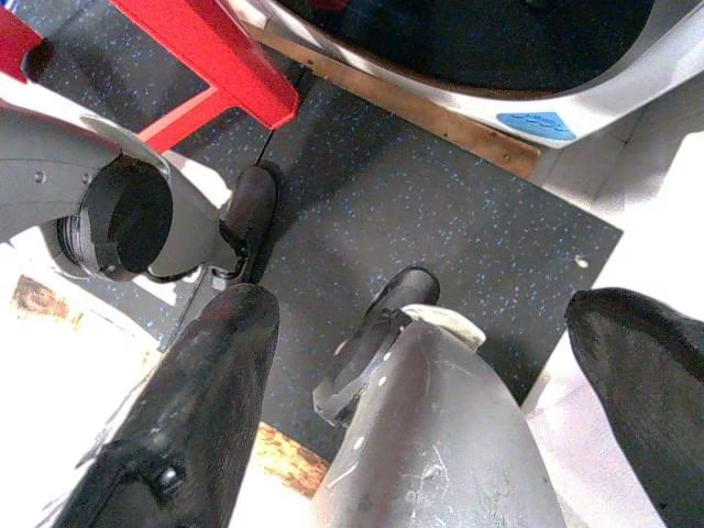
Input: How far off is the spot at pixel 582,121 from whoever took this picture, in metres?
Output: Somewhere near 0.489 m.
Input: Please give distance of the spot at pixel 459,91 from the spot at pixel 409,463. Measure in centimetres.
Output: 48.3 cm
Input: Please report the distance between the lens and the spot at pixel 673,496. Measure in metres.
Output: Approximately 0.071 m.
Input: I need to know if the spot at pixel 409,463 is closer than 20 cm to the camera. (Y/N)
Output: Y
